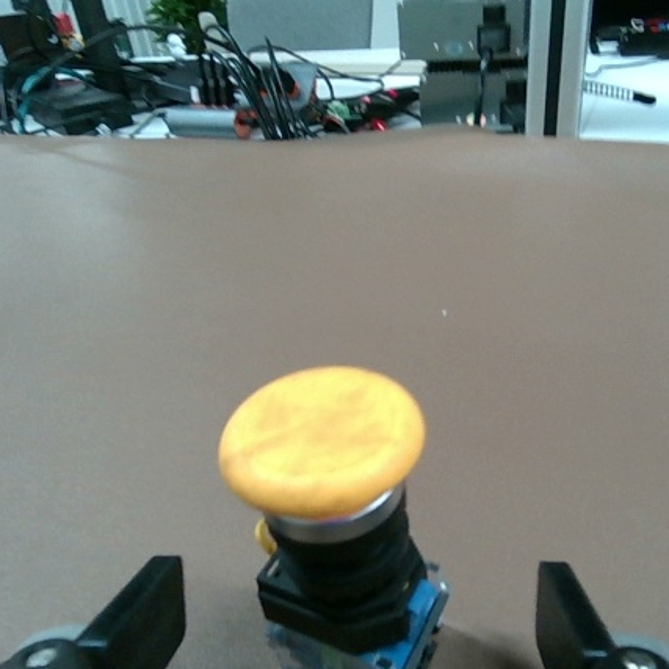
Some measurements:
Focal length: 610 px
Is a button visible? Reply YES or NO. YES.
